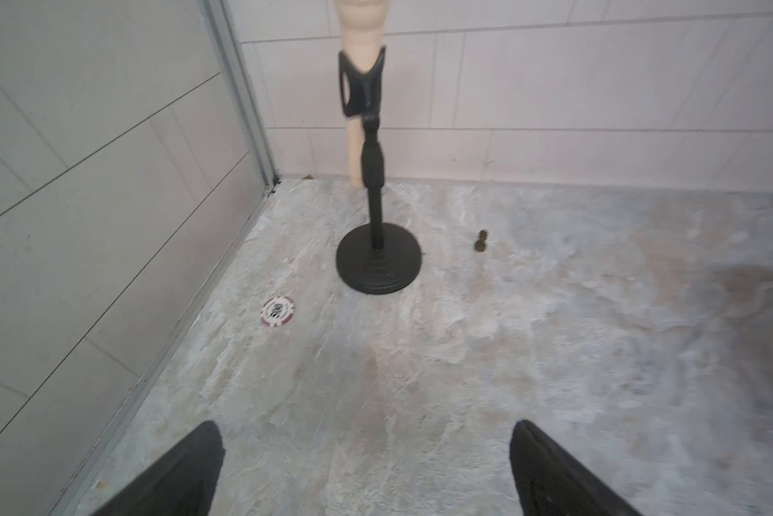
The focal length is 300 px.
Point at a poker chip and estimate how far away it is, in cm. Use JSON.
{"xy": [278, 312], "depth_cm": 36.3}
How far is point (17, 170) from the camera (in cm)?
24.8
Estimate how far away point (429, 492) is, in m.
0.237
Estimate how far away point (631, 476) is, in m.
0.232
